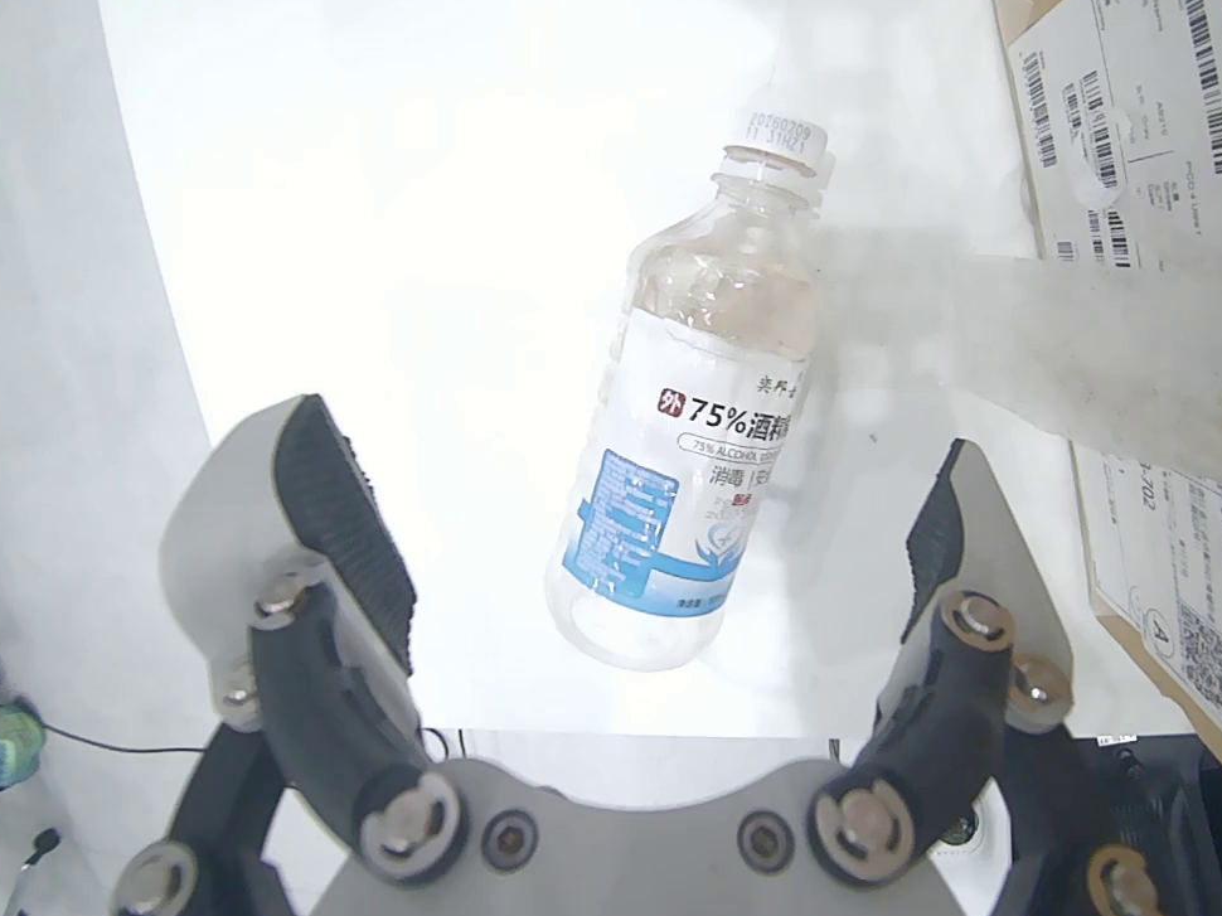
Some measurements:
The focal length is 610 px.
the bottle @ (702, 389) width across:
0.06 m
